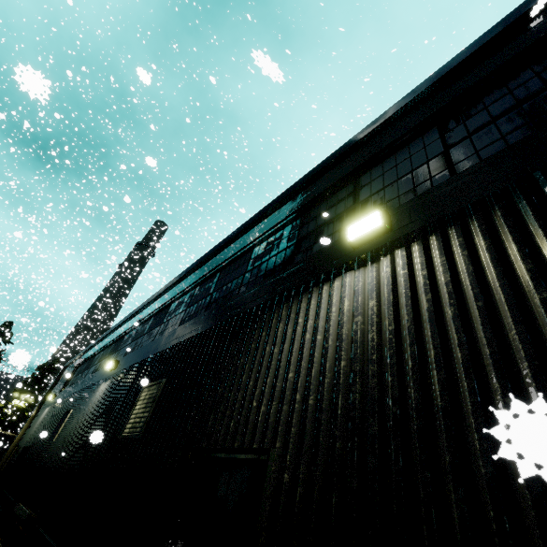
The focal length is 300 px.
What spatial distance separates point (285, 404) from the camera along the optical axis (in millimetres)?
2883

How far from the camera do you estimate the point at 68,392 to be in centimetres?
1299

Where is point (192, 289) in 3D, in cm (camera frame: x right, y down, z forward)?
(-220, 44, 817)

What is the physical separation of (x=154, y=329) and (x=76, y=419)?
3768 millimetres

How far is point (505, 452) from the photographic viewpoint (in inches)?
21.8

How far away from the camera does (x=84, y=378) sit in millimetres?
12900

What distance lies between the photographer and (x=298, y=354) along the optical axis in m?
3.16

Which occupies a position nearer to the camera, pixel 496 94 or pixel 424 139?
pixel 496 94

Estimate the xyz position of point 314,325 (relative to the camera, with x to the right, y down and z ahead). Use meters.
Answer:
(0.45, 0.57, 3.24)

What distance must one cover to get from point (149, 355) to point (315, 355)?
18.2 feet

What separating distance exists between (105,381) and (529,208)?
10524mm

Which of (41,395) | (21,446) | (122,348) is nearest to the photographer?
(122,348)

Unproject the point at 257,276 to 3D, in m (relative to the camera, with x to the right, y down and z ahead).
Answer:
(-0.28, 0.05, 5.49)

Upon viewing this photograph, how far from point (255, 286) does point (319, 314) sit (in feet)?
6.05

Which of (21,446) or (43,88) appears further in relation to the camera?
(21,446)

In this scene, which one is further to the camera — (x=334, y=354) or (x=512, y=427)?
(x=334, y=354)

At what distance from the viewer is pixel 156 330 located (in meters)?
8.57

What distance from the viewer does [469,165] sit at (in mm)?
3091

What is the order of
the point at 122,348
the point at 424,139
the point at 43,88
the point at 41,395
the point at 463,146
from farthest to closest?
1. the point at 41,395
2. the point at 122,348
3. the point at 424,139
4. the point at 463,146
5. the point at 43,88

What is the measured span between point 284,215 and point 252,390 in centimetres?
346

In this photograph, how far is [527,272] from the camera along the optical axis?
1934 millimetres

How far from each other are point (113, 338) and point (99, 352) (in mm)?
2302

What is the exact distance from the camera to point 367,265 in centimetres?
316
